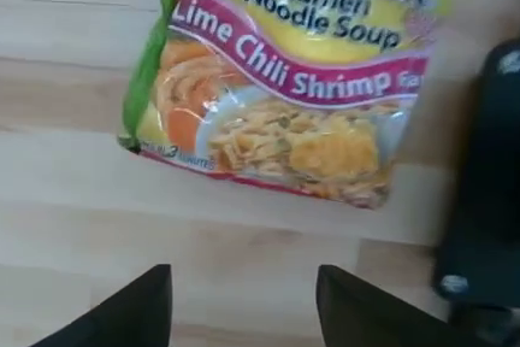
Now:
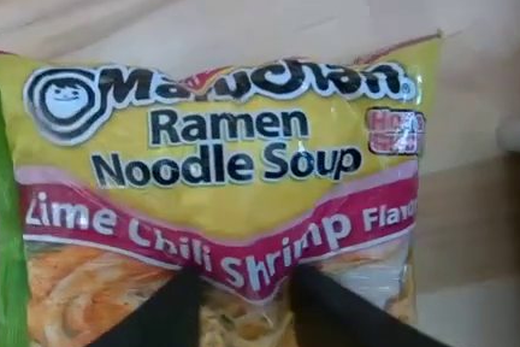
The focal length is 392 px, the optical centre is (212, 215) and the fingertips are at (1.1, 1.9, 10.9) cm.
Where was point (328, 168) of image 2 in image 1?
[373, 39]
